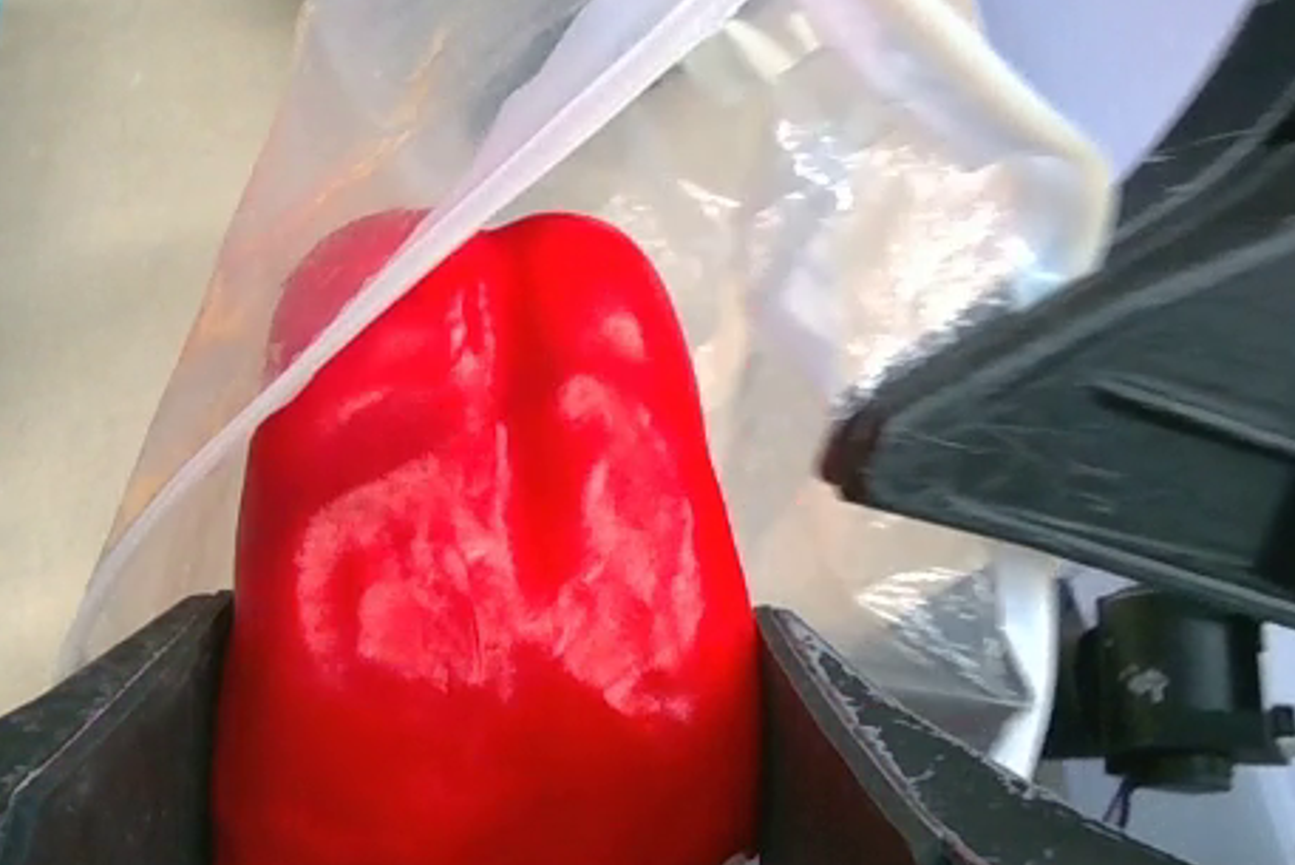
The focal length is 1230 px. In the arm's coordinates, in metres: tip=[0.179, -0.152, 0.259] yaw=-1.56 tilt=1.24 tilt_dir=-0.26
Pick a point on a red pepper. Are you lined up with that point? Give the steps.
Red pepper: at (485, 724)
Where the gripper would land, going straight down: (496, 621)
Error right in the image ≈ -0.015 m
Error up in the image ≈ -0.014 m
Image right, in the arm's axes = (cos(yaw), sin(yaw)) = (cos(-1.56), sin(-1.56)) = (0.011, -1.000)
Image up, in the arm's axes = (-sin(yaw), cos(yaw)) = (1.000, 0.011)
Move = error right × image right + error up × image up = -0.015 × (0.011, -1.000) + (-0.014) × (1.000, 0.011) = (-0.014, 0.015) m
Target = tip + move = (0.179, -0.152) + (-0.014, 0.015) = (0.165, -0.137) m
Distance to move = √((-0.014)² + 0.015²) = 0.021 m
Lined up (within 0.02 m)? 0.021 ≥ 0.02, so no
